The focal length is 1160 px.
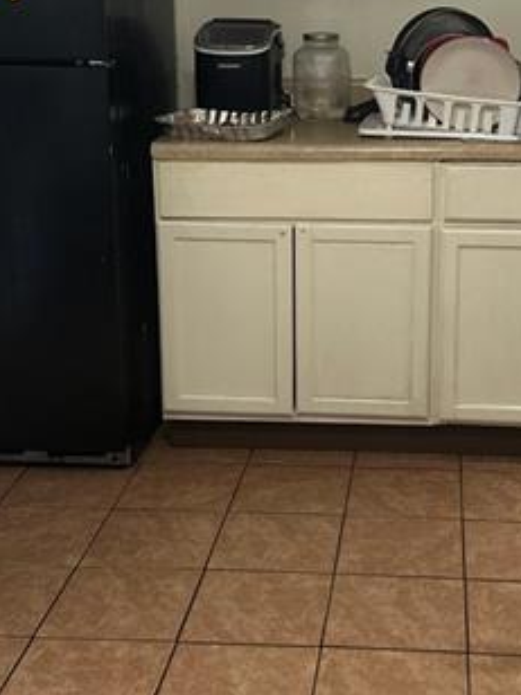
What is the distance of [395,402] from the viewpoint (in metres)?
3.04

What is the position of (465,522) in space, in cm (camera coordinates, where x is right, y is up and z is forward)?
(49, -41, 277)

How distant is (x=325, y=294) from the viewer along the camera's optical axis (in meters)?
2.98

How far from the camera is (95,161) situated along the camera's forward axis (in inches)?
110

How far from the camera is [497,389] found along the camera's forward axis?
117 inches

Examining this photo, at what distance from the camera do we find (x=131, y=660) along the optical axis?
89.9 inches

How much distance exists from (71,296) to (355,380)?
76 cm

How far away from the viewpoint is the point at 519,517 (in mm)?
2782

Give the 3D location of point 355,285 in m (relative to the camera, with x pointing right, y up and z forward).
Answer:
(0.24, 0.16, 2.96)

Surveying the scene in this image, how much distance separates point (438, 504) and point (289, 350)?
552 mm

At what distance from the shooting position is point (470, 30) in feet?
10.1

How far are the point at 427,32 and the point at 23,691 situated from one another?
6.33ft

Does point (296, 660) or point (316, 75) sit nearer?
point (296, 660)

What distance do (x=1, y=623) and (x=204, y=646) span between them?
1.40 ft

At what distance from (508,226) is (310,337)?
23.1 inches

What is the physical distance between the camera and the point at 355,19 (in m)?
3.30

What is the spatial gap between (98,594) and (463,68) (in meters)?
1.55

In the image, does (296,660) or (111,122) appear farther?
(111,122)

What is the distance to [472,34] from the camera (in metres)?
2.97

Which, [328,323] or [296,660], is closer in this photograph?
[296,660]

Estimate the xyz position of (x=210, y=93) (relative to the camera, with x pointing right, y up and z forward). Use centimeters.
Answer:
(-13, 67, 303)
